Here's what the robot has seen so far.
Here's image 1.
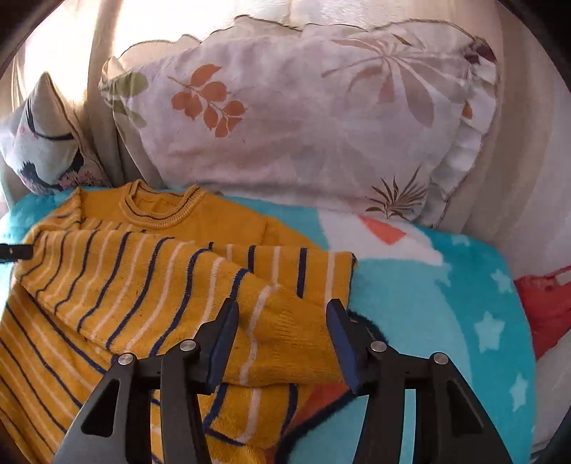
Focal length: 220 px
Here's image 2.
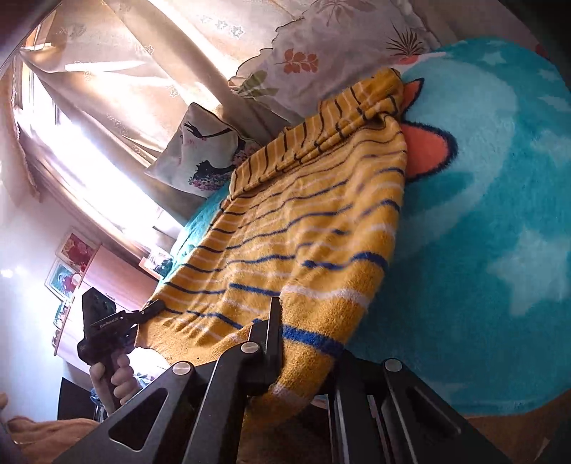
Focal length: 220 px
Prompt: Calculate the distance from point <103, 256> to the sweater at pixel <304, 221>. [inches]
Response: ~81.8 inches

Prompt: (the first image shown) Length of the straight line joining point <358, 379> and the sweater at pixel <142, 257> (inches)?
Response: ~6.9 inches

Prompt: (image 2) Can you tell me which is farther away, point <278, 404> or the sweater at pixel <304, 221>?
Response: The sweater at pixel <304, 221>

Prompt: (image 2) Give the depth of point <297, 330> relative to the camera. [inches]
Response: ~3.7 inches

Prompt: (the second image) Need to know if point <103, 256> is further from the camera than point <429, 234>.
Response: Yes

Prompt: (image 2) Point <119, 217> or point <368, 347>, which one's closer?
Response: Point <368, 347>

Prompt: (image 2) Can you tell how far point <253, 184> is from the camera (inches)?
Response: ~16.0 inches

